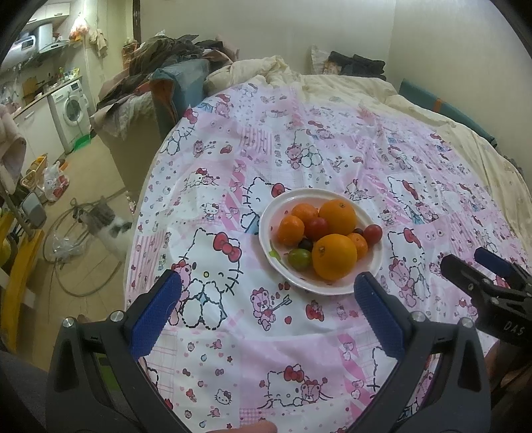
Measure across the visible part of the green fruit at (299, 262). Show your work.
Physical size ≈ 3.1 cm
Edge pixels: (299, 248), (299, 271)
Size in the image = 271 - 248 = 23 px
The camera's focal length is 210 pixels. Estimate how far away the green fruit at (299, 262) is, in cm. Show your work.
Depth = focal length × physical size / size in the image = 210 × 3.1 / 23 = 28.3 cm
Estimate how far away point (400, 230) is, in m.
0.318
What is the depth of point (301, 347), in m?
0.201
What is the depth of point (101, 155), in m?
1.359
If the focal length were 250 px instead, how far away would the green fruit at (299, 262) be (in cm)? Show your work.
Depth = focal length × physical size / size in the image = 250 × 3.1 / 23 = 33.7 cm
